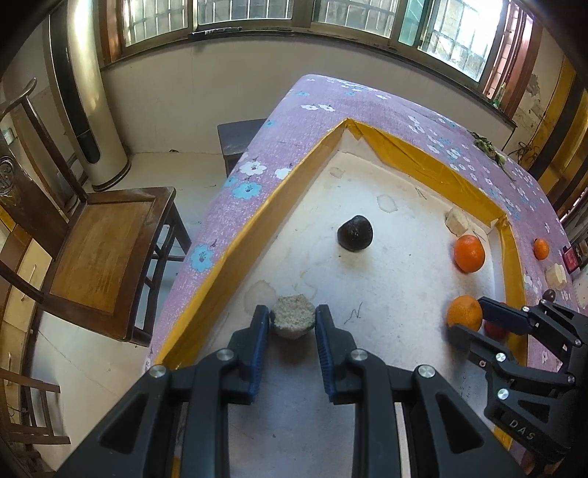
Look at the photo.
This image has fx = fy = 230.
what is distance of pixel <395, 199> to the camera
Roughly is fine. It's roughly 8 in from the lens.
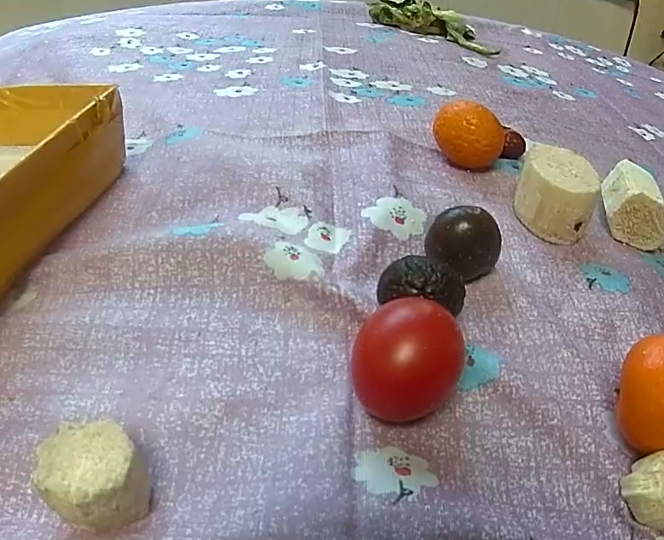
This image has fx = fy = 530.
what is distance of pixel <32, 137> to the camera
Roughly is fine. It's roughly 9 in from the lens.
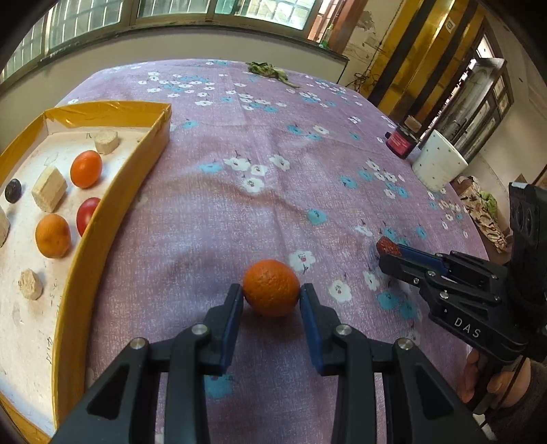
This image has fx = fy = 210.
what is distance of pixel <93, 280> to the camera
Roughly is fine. It's roughly 4 in from the lens.
